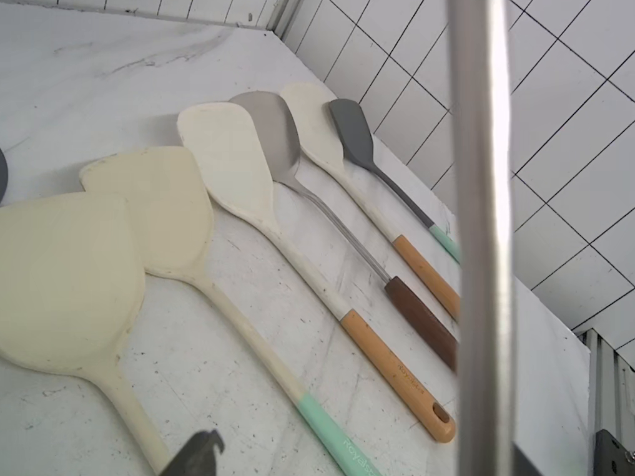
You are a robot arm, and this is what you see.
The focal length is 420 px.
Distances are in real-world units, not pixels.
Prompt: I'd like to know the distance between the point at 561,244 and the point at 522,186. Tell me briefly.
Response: They're about 95 mm apart.

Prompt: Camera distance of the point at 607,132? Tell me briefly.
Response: Around 526 mm.

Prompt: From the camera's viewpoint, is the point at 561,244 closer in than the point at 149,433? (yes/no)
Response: No.

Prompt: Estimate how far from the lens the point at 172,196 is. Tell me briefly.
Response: Maybe 325 mm.

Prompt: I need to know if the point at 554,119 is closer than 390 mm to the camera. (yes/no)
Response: No.

